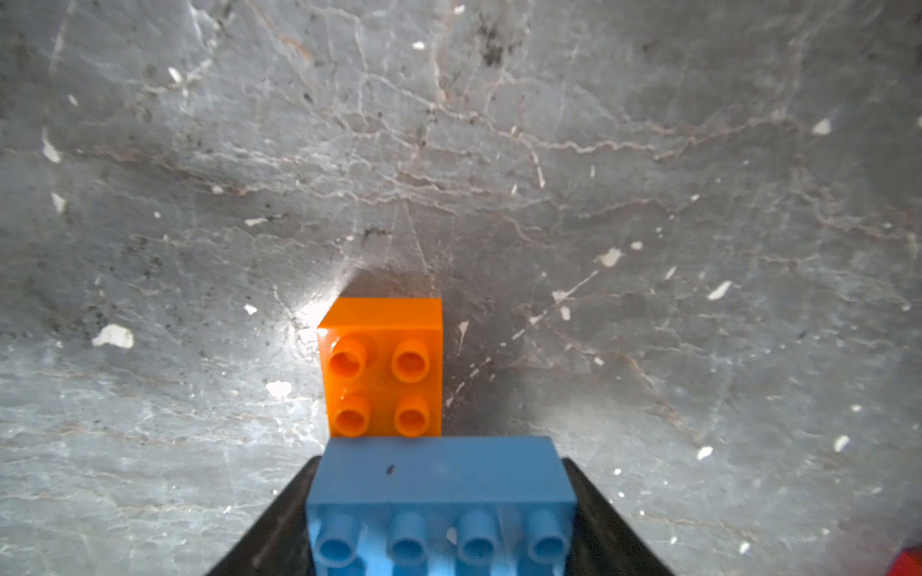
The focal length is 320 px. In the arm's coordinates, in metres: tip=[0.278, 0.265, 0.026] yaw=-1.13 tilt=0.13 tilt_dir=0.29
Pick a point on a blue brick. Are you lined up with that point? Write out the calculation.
Blue brick: pixel (439, 478)
Spot straight below the gripper: (447, 473)
Gap right in the picture ≈ -0.002 m
Gap up in the picture ≈ 0.015 m
Picture right, in the arm's axes = (cos(yaw), sin(yaw)) = (cos(-1.13), sin(-1.13)) = (0.427, -0.904)
Picture up, in the arm's axes = (-sin(yaw), cos(yaw)) = (0.904, 0.427)
Move = gap right · picture right + gap up · picture up = -0.002 · (0.427, -0.904) + 0.015 · (0.904, 0.427) = (0.013, 0.008) m
Target = tip + move = (0.278, 0.265) + (0.013, 0.008) = (0.291, 0.273) m
Distance to move = √(0.013² + 0.008²) = 0.015 m
Lined up (within 0.02 m)? 0.015 < 0.02, so yes
